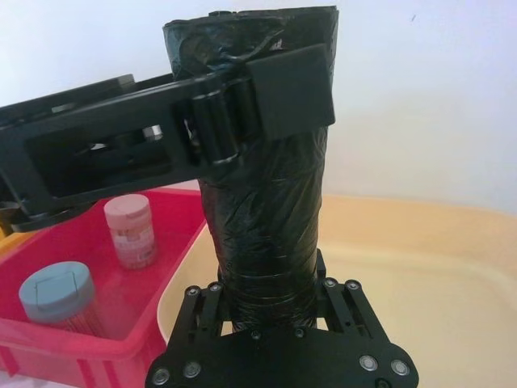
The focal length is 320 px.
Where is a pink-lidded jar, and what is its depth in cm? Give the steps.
Pixel: (131, 230)
Edges: (112, 236), (153, 227)
Span in pixels = √((153 − 112)² + (236 − 227)²) = 42 px
Physical span ≈ 4.6 cm
Depth = focal length × physical span / span in pixels = 320 × 4.6 / 42 = 35.0 cm
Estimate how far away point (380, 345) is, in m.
0.108
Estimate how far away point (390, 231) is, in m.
0.403
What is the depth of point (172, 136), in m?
0.066
